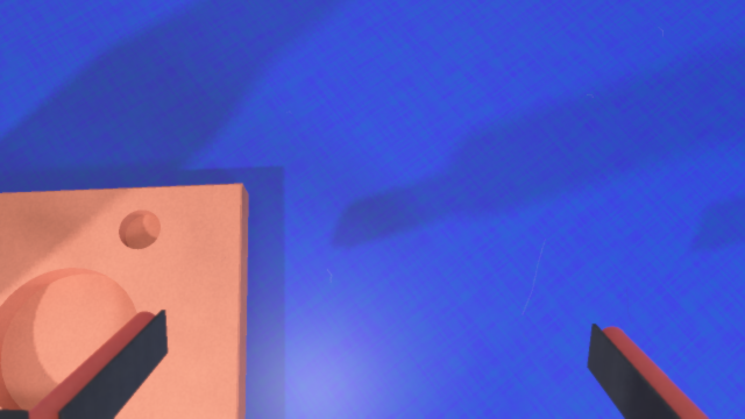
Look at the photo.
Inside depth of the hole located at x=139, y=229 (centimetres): 0.5 centimetres
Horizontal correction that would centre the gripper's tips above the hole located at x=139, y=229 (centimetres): 7.7 centimetres
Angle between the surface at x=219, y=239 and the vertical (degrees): 90°
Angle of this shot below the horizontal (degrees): 72°
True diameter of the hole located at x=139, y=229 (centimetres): 1.2 centimetres
